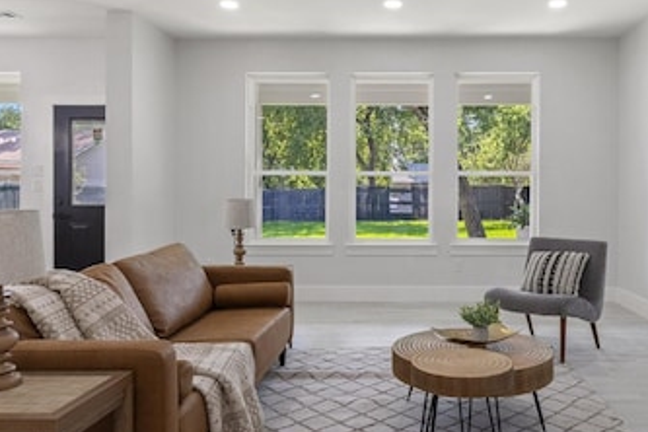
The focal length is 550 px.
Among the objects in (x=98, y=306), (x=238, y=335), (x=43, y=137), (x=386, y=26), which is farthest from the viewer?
(x=43, y=137)

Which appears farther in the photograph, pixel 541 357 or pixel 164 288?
pixel 164 288

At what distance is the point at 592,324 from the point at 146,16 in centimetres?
480

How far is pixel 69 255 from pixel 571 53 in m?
5.91

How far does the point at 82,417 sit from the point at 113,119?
4.11 meters

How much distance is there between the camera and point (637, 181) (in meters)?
5.00

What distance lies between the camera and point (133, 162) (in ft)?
17.7

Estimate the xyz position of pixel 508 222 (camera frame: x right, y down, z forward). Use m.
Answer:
(2.09, 0.08, 5.92)

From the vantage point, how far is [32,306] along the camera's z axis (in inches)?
88.5

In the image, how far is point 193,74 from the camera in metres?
6.26

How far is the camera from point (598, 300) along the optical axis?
3.94m

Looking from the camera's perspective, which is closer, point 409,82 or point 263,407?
point 263,407

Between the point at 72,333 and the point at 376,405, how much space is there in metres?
1.65

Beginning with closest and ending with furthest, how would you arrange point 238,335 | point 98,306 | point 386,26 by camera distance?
point 98,306
point 238,335
point 386,26

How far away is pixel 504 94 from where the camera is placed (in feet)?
19.2

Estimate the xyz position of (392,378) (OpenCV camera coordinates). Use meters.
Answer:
(0.47, 1.05, 3.60)

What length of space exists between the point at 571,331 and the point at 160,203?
13.8 ft

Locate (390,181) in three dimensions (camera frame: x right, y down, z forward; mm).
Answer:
(774, -388, 6124)

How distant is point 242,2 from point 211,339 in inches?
124

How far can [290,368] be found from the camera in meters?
3.88

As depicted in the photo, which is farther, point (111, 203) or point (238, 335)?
point (111, 203)

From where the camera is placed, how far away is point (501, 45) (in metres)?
5.64

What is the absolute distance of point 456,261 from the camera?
589 cm
